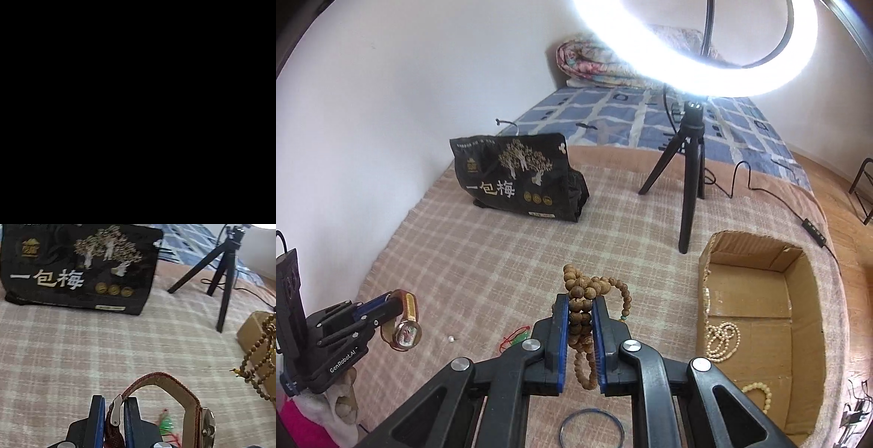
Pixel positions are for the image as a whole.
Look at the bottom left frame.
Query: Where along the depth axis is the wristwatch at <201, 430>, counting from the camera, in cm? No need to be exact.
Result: Around 12 centimetres.
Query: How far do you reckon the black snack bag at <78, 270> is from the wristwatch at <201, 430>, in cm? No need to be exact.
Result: That's roughly 29 centimetres.
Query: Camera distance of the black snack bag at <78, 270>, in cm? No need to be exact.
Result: Around 33 centimetres.
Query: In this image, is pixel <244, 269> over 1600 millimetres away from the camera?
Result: no
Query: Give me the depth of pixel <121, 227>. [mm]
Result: That's 297 millimetres.
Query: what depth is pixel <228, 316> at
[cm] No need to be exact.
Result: The depth is 49 centimetres.
